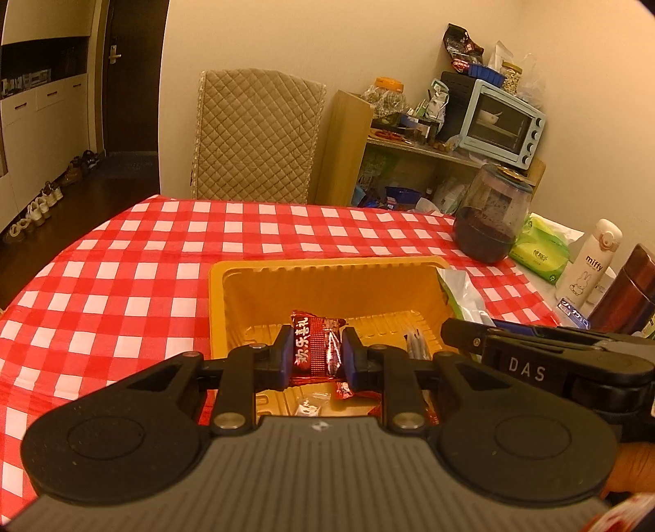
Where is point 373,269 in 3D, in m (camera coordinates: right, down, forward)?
(0.059, 0.012, 0.328)

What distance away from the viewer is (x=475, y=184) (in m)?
0.476

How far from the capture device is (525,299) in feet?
1.426

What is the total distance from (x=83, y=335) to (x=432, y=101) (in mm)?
1339

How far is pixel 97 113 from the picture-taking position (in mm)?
2081

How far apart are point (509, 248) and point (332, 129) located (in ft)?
3.041

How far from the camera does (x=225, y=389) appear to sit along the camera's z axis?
7.2 cm

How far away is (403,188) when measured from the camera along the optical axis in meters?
1.314

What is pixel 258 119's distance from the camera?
3.113 feet

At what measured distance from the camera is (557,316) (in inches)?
15.35

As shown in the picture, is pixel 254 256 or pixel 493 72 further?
pixel 493 72

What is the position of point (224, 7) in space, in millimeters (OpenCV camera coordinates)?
(-368, -970, 836)

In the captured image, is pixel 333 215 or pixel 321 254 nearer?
pixel 321 254

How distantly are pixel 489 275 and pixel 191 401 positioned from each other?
52.2 cm

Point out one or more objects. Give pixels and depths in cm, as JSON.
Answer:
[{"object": "desk", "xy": [123, 286], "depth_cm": 30.7}, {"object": "red candy packet", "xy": [315, 352], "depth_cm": 13.5}]

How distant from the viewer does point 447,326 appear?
19.2 cm

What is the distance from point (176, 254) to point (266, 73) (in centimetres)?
79.5

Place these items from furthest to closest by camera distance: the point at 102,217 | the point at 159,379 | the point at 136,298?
the point at 102,217 → the point at 136,298 → the point at 159,379
